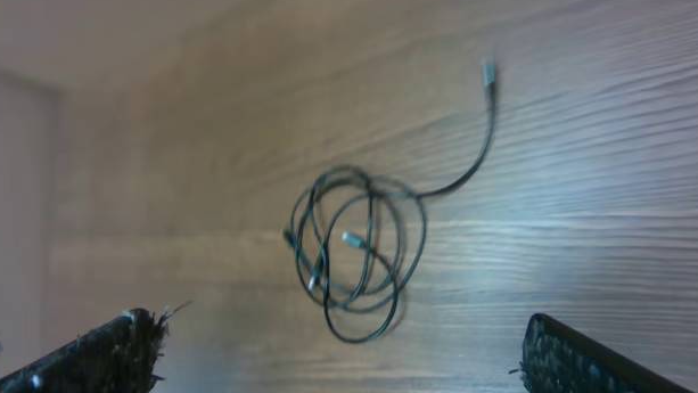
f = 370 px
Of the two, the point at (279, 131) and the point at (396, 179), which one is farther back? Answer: the point at (279, 131)
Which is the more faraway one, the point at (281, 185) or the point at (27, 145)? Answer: the point at (27, 145)
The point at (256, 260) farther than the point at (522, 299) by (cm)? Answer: 18.4 centimetres
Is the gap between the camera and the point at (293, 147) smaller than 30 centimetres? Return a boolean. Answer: false
